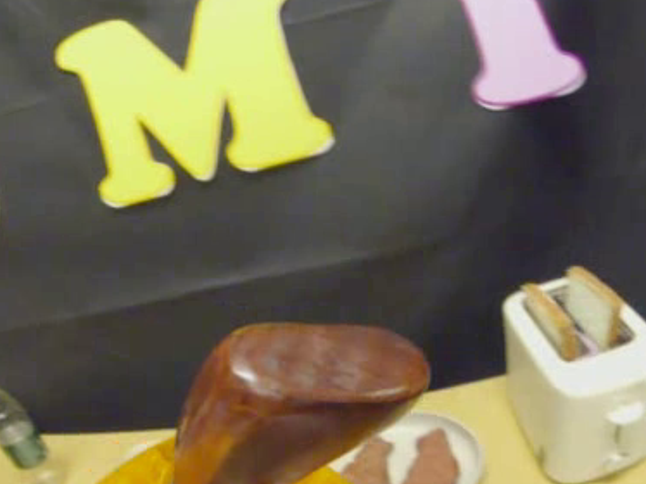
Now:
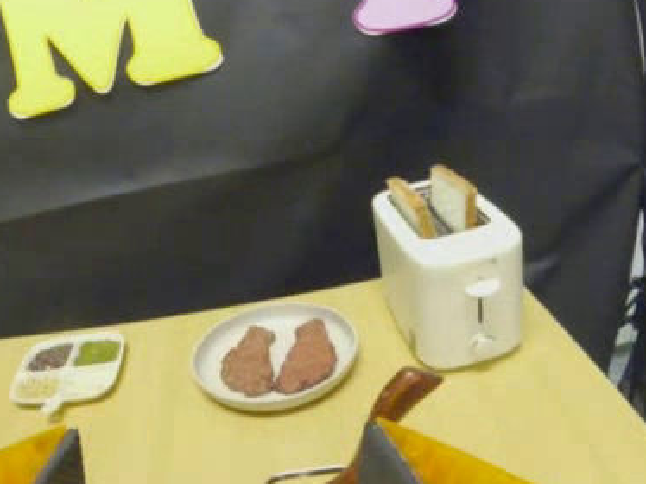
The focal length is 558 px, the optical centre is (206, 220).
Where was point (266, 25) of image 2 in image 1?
[379, 100]
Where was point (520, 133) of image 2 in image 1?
[645, 204]
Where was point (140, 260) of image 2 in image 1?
hidden
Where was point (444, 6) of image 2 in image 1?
[571, 73]
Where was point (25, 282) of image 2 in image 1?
[126, 374]
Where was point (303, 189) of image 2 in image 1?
[424, 278]
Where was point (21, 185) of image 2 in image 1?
[120, 276]
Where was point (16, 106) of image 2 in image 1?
[109, 194]
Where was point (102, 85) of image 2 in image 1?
[203, 171]
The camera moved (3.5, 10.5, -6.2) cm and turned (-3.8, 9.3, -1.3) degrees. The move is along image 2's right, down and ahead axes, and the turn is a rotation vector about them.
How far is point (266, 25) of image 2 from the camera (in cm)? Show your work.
Same point in image 1: (379, 100)
Lens distortion: too large to triangulate
Depth ~ 81.2 cm
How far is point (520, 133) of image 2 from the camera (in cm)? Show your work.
Same point in image 1: (645, 204)
Lens distortion: too large to triangulate
Depth ~ 83.1 cm
